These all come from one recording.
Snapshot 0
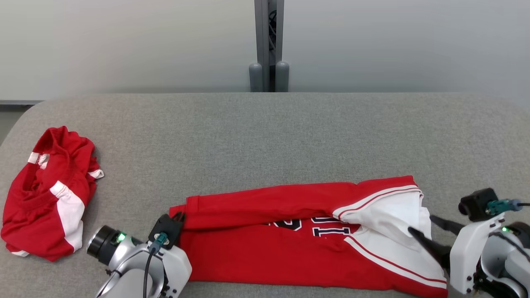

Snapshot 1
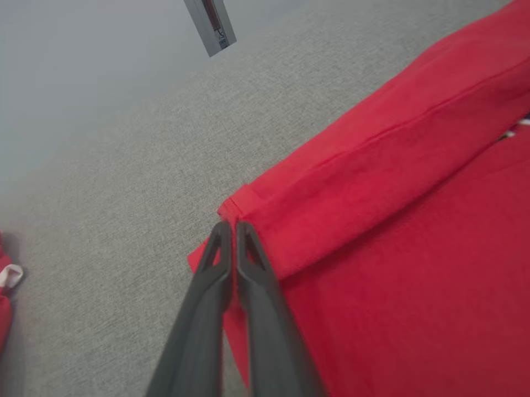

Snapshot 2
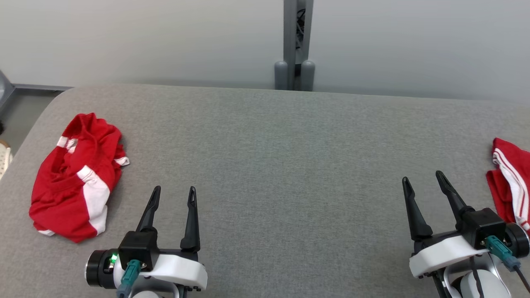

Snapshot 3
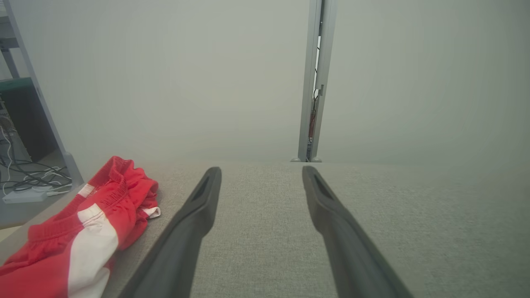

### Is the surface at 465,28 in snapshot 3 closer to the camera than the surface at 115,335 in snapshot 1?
No.

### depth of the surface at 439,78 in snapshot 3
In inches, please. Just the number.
23.5

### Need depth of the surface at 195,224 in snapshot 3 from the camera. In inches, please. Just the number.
2.8

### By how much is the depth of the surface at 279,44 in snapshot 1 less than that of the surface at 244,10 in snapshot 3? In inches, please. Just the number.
11.2

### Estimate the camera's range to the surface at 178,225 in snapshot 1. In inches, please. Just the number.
6.5

